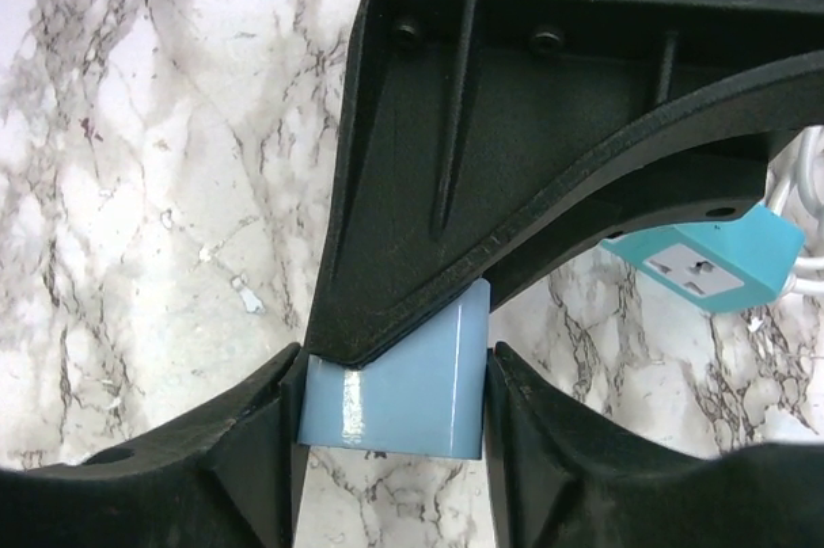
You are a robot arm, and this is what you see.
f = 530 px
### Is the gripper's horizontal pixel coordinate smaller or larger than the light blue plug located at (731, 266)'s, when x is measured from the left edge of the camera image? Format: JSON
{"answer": "smaller"}

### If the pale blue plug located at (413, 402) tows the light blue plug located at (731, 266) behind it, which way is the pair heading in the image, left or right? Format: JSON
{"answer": "left"}

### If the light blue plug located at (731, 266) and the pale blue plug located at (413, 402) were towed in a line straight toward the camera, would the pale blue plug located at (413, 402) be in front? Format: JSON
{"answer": "yes"}

